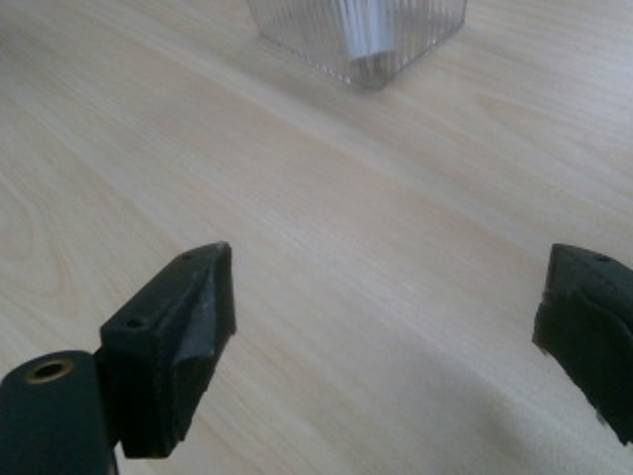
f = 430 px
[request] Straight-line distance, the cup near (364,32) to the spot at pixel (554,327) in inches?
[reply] 6.2 inches
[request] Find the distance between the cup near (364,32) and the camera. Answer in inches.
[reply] The depth is 7.6 inches.
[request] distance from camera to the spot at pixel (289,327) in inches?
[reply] I'd estimate 6.2 inches.
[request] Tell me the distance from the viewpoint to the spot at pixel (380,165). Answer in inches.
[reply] Maybe 7.6 inches.
